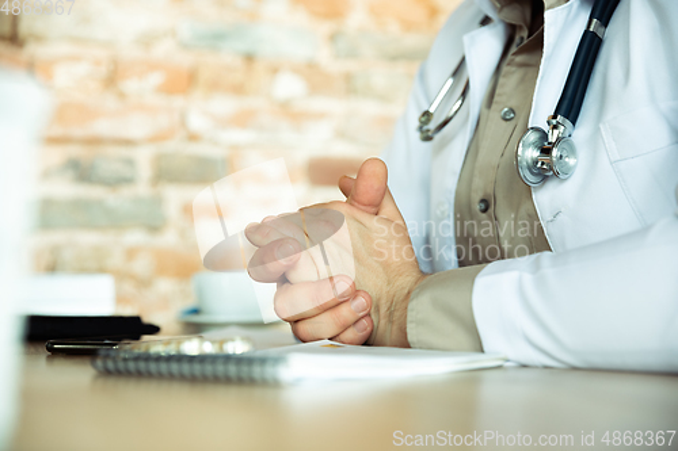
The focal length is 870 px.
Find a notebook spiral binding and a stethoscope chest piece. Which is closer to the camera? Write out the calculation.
Notebook spiral binding: pixel (193, 366), depth ≈ 41.5 cm
Stethoscope chest piece: pixel (547, 153), depth ≈ 60.9 cm
Comparison: 41.5 < 60.9
Closer: notebook spiral binding
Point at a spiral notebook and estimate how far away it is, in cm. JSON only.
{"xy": [296, 364], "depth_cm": 41.2}
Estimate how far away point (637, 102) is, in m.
0.607
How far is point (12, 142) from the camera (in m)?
0.291
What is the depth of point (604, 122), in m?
0.618
